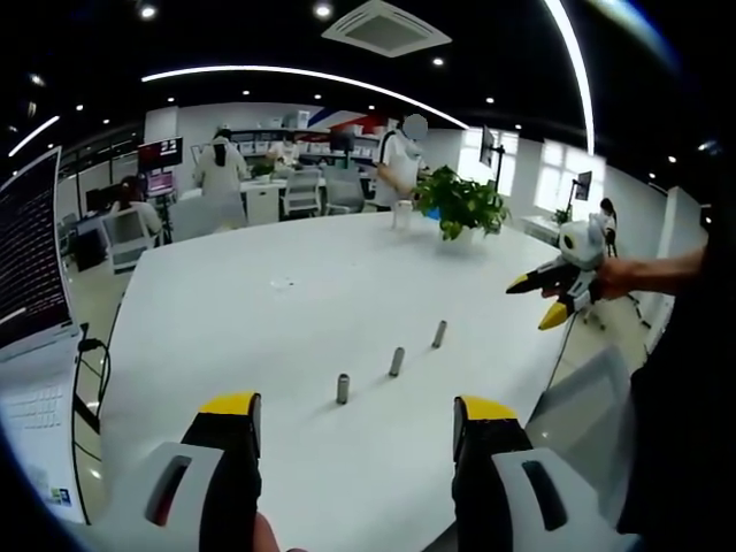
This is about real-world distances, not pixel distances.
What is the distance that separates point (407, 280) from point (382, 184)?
1271 mm

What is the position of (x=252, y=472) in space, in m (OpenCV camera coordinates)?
(-0.044, 0.074, 0.069)

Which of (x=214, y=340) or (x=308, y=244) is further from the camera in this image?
(x=308, y=244)

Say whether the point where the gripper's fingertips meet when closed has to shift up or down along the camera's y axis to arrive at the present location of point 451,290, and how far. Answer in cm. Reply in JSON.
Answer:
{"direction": "up", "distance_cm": 5.0}

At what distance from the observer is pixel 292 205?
2.926m

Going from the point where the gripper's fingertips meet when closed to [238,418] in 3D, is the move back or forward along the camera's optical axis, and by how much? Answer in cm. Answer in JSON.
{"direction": "back", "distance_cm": 3.5}

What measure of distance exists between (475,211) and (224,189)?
7.576ft

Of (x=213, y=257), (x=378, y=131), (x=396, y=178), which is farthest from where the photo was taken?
(x=378, y=131)

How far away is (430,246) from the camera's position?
965mm

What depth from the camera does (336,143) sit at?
3.742 metres

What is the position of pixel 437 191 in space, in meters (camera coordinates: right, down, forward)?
(0.277, -0.349, 0.807)

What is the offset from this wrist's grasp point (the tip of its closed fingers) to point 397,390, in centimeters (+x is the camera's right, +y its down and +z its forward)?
(5.1, 9.9, 23.0)

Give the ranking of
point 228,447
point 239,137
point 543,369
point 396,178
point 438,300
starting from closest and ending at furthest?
1. point 228,447
2. point 543,369
3. point 438,300
4. point 396,178
5. point 239,137

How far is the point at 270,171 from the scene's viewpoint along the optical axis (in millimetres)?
3219

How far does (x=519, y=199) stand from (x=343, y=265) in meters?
5.586

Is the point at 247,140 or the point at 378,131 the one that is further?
the point at 378,131

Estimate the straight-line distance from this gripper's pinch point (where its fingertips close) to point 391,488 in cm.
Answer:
20.0

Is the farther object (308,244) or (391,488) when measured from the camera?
(308,244)

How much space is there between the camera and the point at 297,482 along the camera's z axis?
8.07 inches

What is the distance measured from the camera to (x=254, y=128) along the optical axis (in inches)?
166.19

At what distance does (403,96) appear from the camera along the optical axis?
3.964 metres

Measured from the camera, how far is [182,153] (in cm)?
211.5

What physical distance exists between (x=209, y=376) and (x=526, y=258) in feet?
4.329

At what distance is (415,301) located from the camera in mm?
577

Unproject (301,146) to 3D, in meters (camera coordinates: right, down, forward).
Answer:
(-1.404, -3.310, 4.915)

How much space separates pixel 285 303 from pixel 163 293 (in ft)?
1.190

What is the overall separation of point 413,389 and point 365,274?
0.395 m
